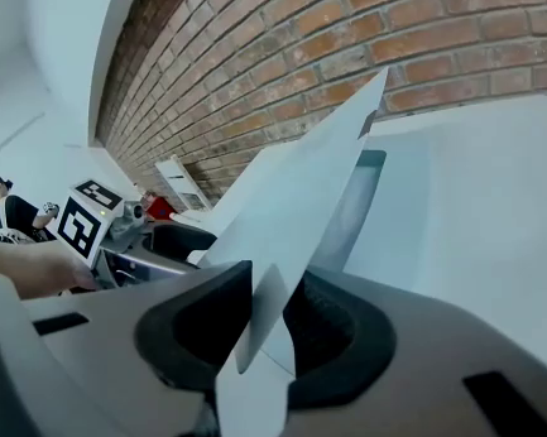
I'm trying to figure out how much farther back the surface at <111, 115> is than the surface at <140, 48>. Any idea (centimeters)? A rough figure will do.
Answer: 54
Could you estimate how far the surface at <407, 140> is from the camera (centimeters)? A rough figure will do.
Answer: 30
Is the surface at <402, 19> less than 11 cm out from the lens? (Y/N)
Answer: N
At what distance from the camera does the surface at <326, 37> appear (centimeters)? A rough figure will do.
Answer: 28
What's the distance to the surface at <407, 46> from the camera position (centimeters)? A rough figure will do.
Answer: 23
